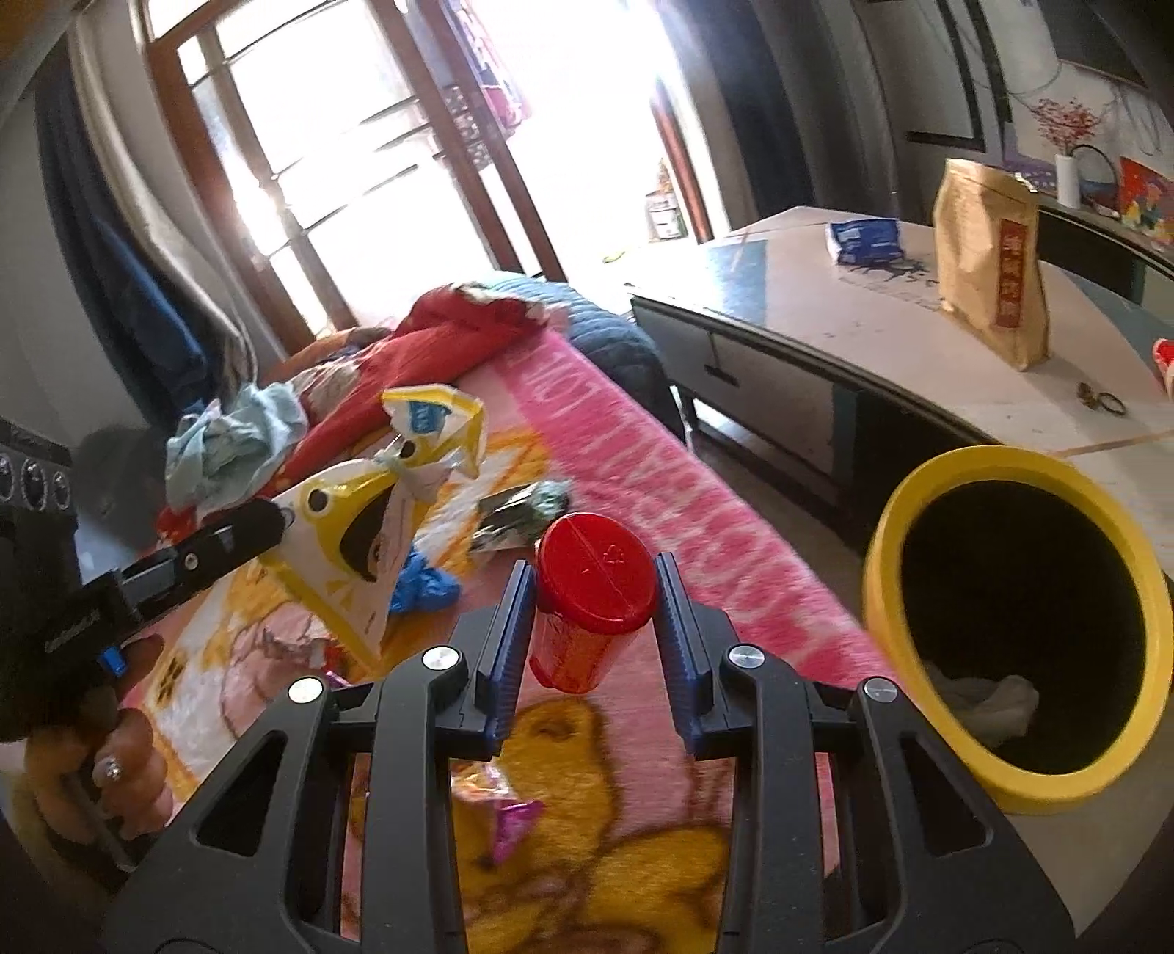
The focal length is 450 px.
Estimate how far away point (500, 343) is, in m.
0.546
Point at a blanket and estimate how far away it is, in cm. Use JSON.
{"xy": [650, 820], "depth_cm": 14.3}
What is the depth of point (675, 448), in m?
0.311
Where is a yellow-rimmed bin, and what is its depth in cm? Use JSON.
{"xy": [968, 531], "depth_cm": 26.3}
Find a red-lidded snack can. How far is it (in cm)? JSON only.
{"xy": [596, 577], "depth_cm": 10.5}
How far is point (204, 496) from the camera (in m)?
0.487
